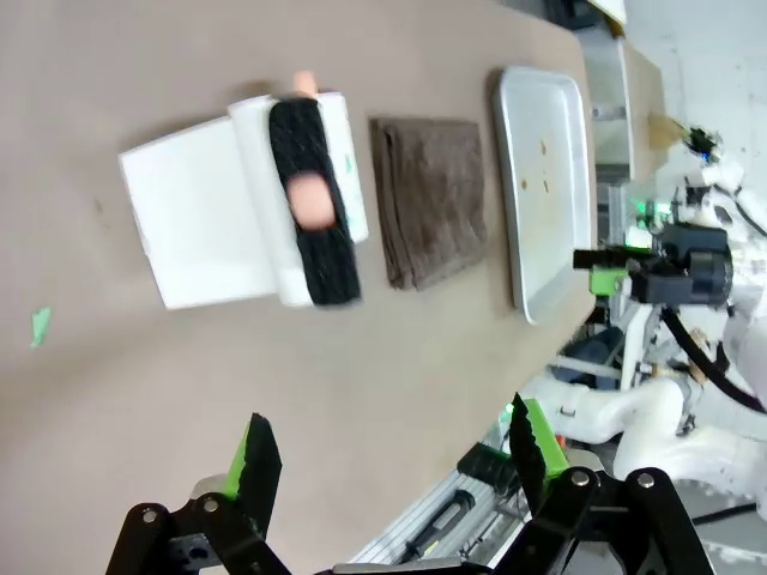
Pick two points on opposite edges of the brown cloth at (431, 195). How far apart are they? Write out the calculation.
Actual size ≈ 16.5 cm
Opposite edges: (423, 119), (440, 279)
Size in the image = √((440 - 423)² + (279 - 119)²) = 161 px
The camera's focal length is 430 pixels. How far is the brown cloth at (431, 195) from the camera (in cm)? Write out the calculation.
Depth = focal length × actual size / size in the image = 430 × 16.5 / 161 = 44.1 cm
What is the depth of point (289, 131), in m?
0.14
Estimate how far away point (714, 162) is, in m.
1.44
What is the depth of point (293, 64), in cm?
29.1
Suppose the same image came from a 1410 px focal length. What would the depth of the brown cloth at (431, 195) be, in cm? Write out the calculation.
Depth = focal length × actual size / size in the image = 1410 × 16.5 / 161 = 144.5 cm
